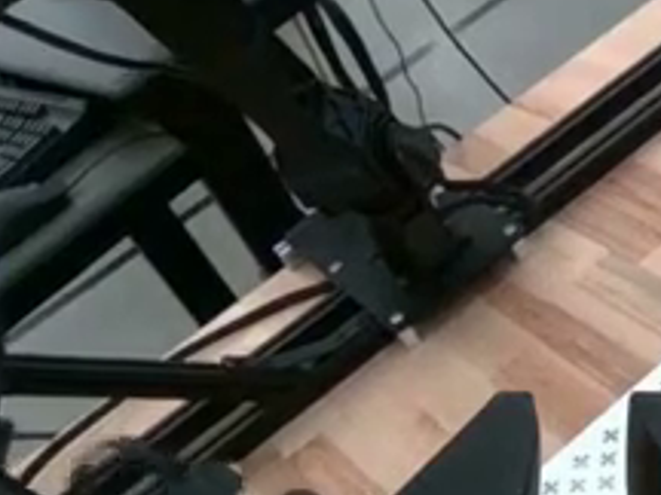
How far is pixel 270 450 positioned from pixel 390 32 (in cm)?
295.3

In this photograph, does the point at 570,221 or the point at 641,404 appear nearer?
the point at 641,404

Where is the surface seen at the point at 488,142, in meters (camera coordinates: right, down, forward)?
(0.145, -0.096, 0.899)

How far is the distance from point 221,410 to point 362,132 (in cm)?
23.4

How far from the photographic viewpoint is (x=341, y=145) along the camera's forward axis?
645 millimetres

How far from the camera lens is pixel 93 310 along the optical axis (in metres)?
2.832

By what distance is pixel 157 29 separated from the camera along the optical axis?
0.557m

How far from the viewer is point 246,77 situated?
0.598 metres

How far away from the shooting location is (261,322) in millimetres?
832

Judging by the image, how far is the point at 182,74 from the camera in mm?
1081

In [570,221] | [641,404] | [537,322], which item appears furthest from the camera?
[570,221]

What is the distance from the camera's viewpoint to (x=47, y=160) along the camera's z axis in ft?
3.796

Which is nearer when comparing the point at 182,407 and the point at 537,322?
the point at 537,322

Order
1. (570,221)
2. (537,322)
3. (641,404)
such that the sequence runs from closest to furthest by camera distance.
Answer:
(641,404)
(537,322)
(570,221)

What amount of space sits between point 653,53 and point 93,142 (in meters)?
0.630

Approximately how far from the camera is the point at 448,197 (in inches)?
30.32

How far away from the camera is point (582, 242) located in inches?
28.36

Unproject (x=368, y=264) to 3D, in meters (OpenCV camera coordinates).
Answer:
(0.032, 0.013, 0.783)

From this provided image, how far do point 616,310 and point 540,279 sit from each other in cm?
7.6

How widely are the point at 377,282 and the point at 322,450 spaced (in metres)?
0.142

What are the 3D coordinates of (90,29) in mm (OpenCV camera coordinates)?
(-284, -265, 1270)

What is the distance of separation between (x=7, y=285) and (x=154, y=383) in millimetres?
400
